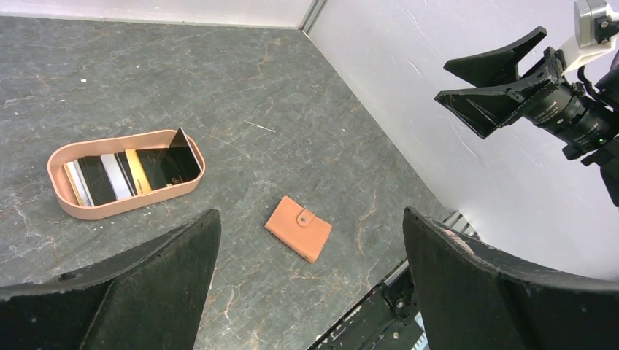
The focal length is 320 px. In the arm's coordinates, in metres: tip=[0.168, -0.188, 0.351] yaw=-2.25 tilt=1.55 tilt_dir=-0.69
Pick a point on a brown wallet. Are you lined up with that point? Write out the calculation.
Brown wallet: at (301, 230)
Spot straight below the gripper: (182, 344)
Offset right in the picture ≈ 0.151 m
Offset up in the picture ≈ 0.189 m
Picture right, in the arm's axes = (cos(yaw), sin(yaw)) = (cos(-2.25), sin(-2.25)) = (-0.628, -0.778)
Picture up, in the arm's axes = (-sin(yaw), cos(yaw)) = (0.778, -0.628)
Move = offset right × picture right + offset up × picture up = 0.151 × (-0.628, -0.778) + 0.189 × (0.778, -0.628) = (0.052, -0.236) m
Target = tip + move = (0.168, -0.188) + (0.052, -0.236) = (0.220, -0.424) m
Length of the move = √(0.052² + (-0.236)²) = 0.242 m
Lined up (within 0.02 m)? 0.242 ≥ 0.02, so no
